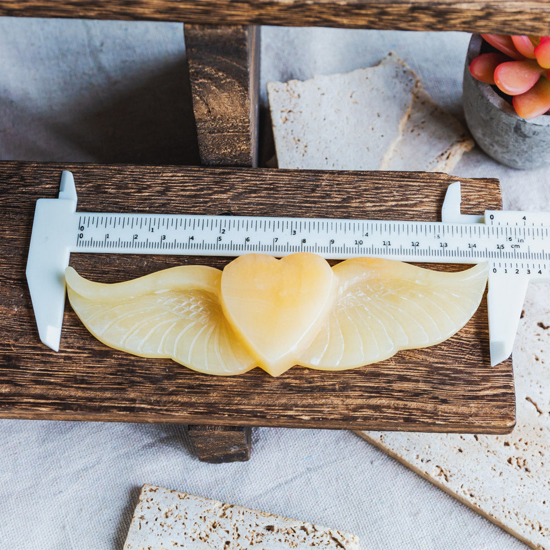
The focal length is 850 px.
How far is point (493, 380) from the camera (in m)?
0.31
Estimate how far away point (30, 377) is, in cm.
30.6
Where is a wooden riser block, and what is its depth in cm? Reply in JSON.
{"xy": [225, 92], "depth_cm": 30.6}
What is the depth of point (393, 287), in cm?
30.8
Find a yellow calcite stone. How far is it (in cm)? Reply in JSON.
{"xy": [280, 312], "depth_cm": 29.5}
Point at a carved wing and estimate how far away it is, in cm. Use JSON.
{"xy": [163, 318], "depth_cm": 30.6}
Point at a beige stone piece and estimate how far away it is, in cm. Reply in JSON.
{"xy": [342, 116], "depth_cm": 39.1}
